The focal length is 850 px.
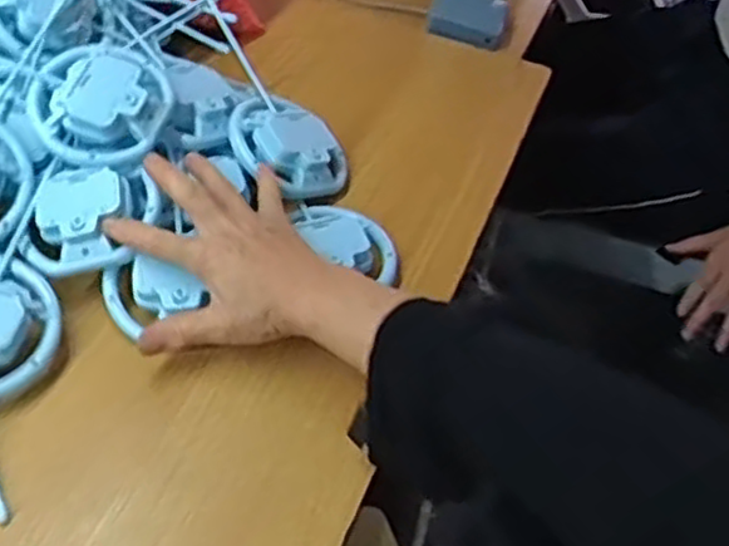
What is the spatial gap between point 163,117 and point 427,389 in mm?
301

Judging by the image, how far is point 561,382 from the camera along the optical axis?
440 mm

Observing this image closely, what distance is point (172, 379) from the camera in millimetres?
567

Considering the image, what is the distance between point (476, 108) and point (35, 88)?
40.2cm

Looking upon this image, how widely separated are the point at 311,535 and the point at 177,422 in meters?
0.109

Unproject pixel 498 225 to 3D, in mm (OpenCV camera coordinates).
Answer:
(187, -68, 1198)

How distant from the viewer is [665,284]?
1218 mm

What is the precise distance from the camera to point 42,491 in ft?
1.666

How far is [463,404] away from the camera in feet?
1.522

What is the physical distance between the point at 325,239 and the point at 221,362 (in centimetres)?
11.7

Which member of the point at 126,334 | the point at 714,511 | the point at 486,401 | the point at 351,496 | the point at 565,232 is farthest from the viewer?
the point at 565,232

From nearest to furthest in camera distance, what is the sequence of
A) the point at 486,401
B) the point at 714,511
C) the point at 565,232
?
the point at 714,511 → the point at 486,401 → the point at 565,232

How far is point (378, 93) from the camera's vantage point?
79.6 centimetres

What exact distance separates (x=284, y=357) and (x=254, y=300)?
0.063 meters

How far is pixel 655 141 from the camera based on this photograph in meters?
1.259

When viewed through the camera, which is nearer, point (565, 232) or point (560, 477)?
point (560, 477)

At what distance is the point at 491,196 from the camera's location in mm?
705

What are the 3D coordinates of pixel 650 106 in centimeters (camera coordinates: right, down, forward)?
(41.3, -24.2, 123.3)

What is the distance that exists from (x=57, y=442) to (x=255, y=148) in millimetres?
265

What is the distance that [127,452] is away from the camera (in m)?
0.526

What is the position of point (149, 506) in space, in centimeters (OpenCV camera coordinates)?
(-12.4, 13.4, 50.3)

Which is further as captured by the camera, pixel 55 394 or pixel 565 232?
pixel 565 232

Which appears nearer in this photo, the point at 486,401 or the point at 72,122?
the point at 486,401
